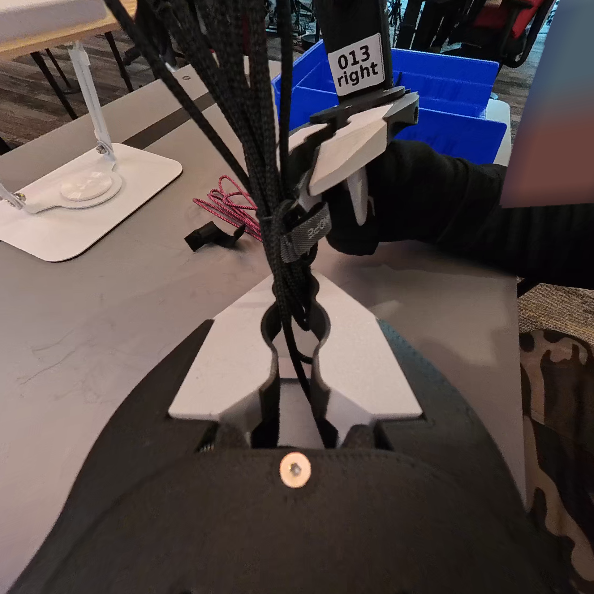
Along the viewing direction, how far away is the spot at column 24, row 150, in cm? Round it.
41 centimetres.
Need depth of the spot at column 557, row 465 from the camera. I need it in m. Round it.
0.22 metres.
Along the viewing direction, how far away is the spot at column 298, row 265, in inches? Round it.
5 inches.
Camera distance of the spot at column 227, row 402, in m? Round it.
0.07 metres.
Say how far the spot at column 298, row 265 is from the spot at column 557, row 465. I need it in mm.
300 millimetres.
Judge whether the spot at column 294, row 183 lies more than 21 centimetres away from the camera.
No.
